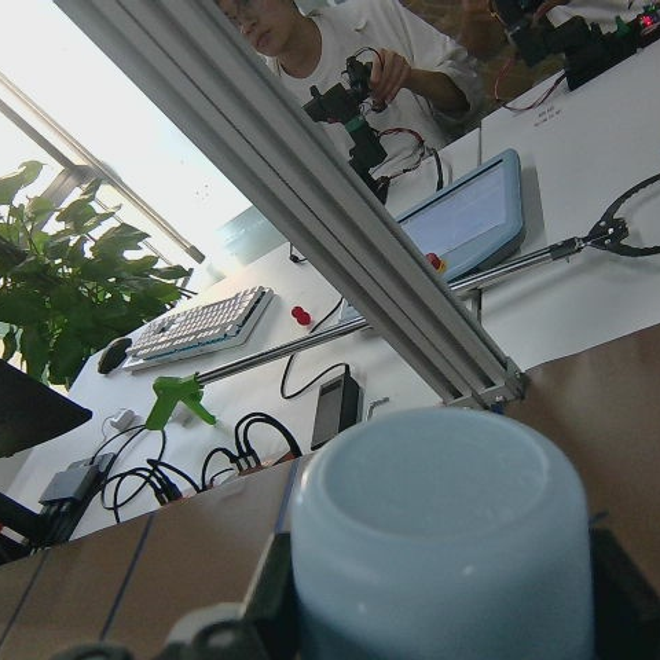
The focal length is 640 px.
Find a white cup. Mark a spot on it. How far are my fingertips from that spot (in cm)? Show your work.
Where the fingertips would meet: pixel (439, 560), depth ≈ 16.0 cm
White cup: pixel (439, 519), depth ≈ 11.1 cm
Ahead = object depth - fingertip depth = 11.1 - 16.0 = -4.9 cm
Right of the fingertips ≈ -0.4 cm
Down from the fingertips ≈ -2.5 cm
Total distance = √(ahead² + right² + down²) = √((-4.9)² + (-0.4)² + (-2.5)²) = 5.5 cm
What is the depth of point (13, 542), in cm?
110.5
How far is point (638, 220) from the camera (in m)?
0.706
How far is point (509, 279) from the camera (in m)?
0.786
